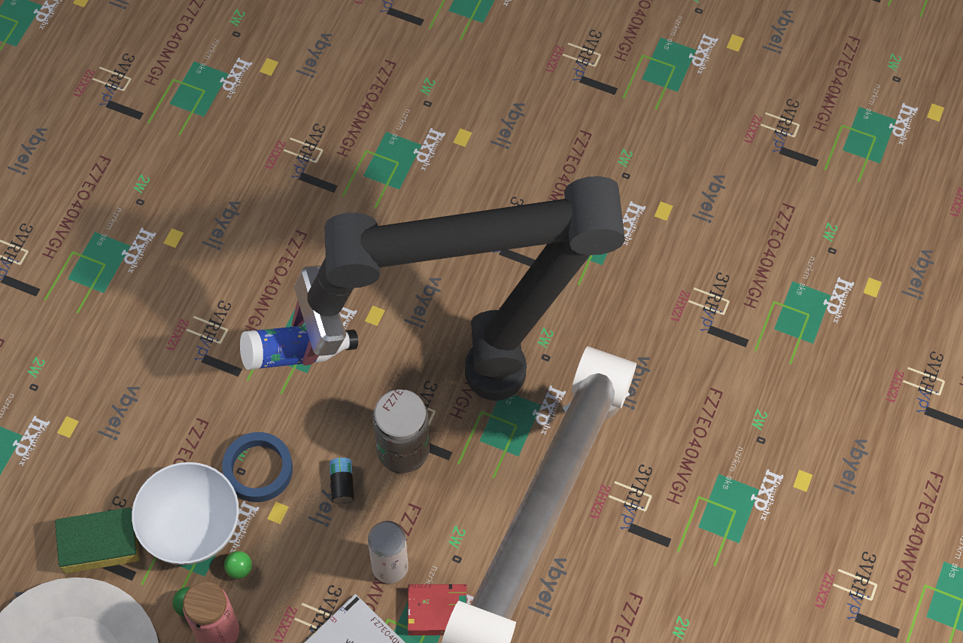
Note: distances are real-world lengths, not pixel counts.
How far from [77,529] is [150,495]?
0.12m

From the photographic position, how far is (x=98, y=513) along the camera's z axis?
2.58 m

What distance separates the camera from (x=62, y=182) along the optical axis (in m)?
2.86

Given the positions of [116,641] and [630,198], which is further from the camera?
[630,198]

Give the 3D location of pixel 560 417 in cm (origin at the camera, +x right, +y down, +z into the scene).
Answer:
(12.0, 14.6, 269.2)

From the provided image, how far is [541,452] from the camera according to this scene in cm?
266.7

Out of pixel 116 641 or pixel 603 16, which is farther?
pixel 603 16

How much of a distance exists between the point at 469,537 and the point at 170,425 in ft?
1.60

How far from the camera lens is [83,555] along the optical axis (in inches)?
100.47

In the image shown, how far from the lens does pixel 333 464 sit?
8.609ft

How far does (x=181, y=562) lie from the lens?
252.9 centimetres

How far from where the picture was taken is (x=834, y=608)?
2.57 meters

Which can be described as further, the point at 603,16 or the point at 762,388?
the point at 603,16

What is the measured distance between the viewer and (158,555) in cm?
255.4

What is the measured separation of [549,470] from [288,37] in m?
1.12

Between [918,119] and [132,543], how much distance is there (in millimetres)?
1439

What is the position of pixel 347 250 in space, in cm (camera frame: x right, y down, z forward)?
(-17.6, -9.4, 233.6)
